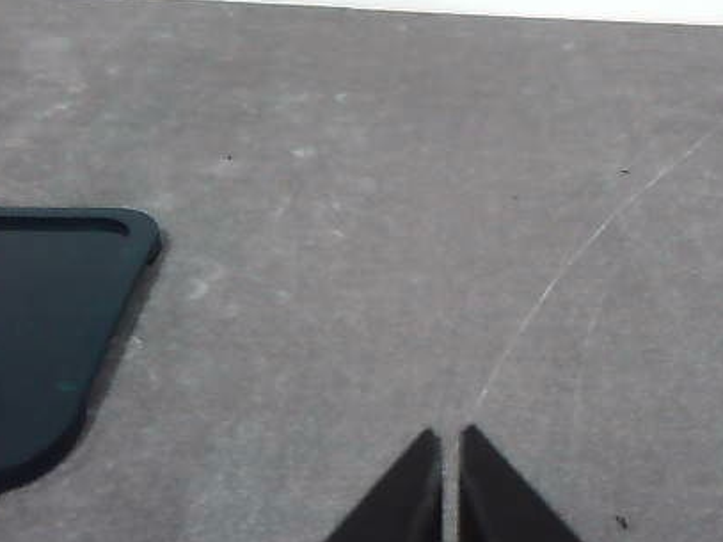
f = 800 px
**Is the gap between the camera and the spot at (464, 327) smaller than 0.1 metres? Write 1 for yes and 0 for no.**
0

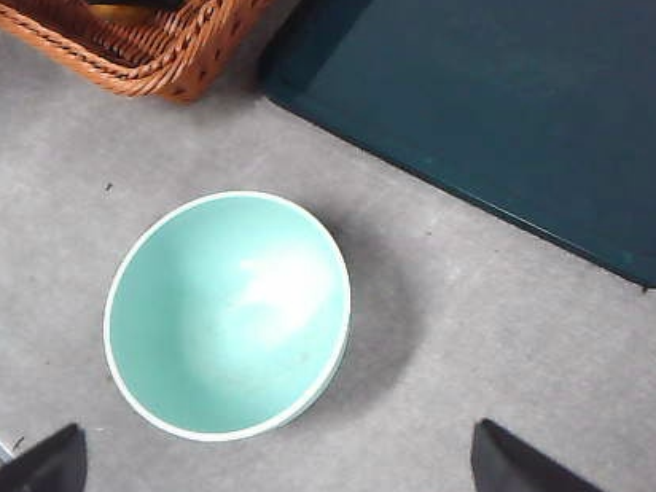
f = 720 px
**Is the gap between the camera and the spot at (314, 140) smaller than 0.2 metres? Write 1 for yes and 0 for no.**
0

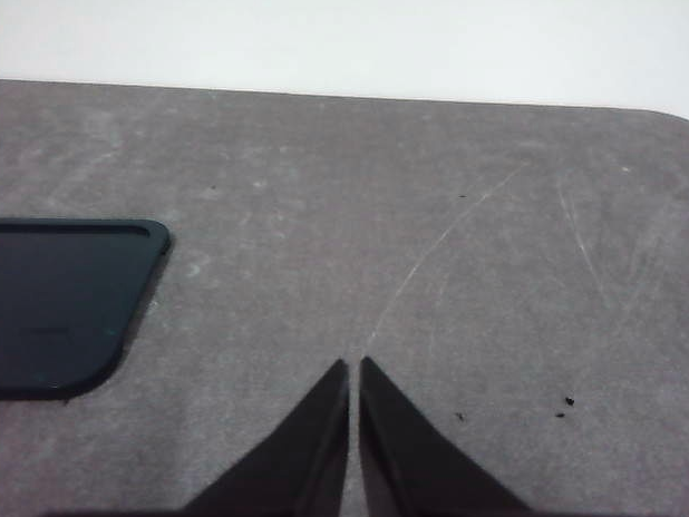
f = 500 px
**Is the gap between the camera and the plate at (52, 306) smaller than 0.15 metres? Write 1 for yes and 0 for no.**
0

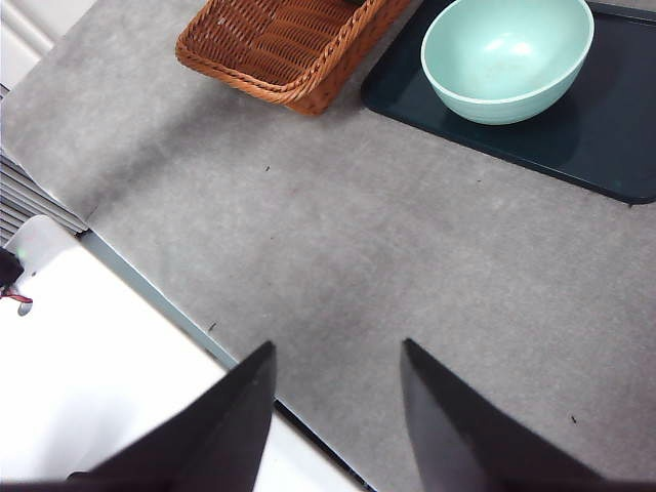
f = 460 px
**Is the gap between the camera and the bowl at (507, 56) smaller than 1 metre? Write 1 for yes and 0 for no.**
1

